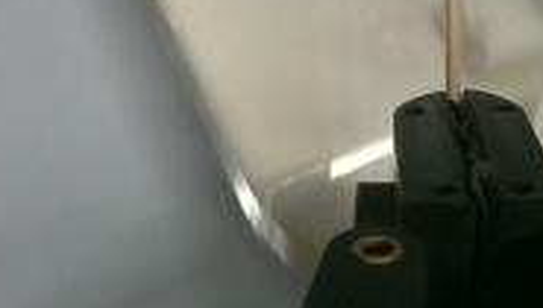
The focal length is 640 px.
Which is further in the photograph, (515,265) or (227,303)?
(227,303)

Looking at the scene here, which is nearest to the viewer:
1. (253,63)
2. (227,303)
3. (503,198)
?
(503,198)

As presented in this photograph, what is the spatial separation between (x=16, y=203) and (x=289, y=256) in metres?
0.06

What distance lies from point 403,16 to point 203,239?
86mm

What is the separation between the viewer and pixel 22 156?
0.15 m

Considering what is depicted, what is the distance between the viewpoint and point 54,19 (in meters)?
0.17

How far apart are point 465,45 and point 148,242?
101 mm

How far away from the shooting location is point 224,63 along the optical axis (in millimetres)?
164

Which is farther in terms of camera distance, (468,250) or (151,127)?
(151,127)

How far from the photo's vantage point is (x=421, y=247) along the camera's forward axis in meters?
0.07

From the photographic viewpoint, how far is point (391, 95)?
0.539 ft

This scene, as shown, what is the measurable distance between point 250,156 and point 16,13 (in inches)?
2.71

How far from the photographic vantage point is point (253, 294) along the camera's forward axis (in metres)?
0.14

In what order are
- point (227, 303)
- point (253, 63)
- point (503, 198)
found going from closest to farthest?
point (503, 198), point (227, 303), point (253, 63)

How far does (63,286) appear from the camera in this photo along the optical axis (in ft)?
0.44

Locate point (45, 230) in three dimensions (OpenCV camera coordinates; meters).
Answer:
(-0.045, 0.015, 0.140)

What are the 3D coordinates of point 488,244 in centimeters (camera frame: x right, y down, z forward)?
(2.7, 1.2, 7.7)

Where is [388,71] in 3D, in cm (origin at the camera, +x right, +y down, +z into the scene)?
(3.2, -2.2, 16.8)

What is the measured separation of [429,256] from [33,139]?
10.2 cm

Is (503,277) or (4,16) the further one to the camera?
(4,16)

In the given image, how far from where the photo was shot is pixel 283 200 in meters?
0.15

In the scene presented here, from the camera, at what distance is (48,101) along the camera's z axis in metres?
0.15

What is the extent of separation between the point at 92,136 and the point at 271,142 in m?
0.04
